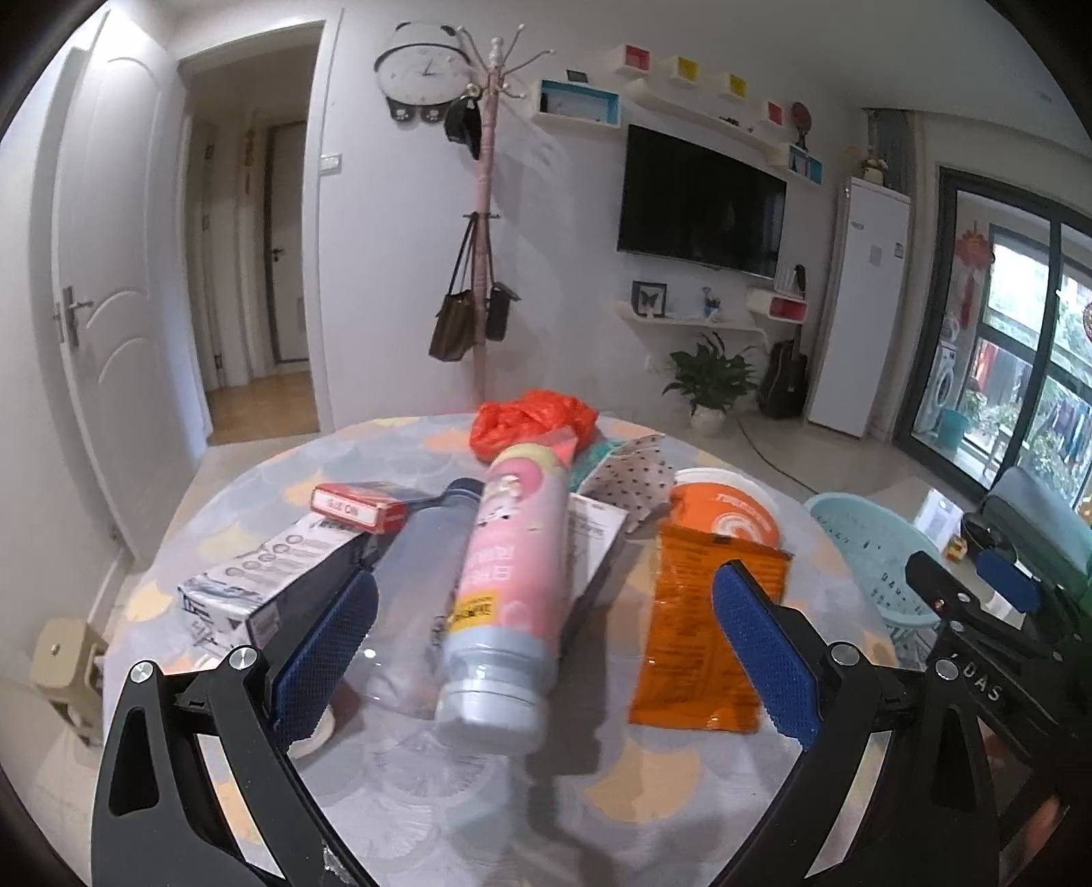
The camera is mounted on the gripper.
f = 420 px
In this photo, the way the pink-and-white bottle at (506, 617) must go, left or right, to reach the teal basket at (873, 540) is right.
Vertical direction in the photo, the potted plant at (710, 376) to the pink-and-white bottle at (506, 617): down.
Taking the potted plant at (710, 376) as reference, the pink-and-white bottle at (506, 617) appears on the left side in the photo.
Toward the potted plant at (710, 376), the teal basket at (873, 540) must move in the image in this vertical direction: up.
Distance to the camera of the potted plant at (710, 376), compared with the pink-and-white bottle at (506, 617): farther.
